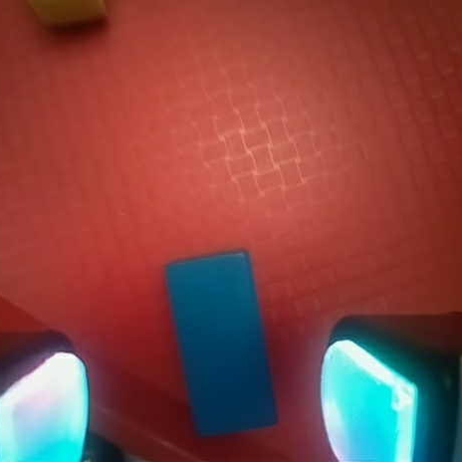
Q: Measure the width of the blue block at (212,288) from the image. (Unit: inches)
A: roughly 1.1 in
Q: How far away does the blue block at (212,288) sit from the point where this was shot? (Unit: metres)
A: roughly 0.110 m
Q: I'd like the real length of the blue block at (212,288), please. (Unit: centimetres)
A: roughly 6.0 cm
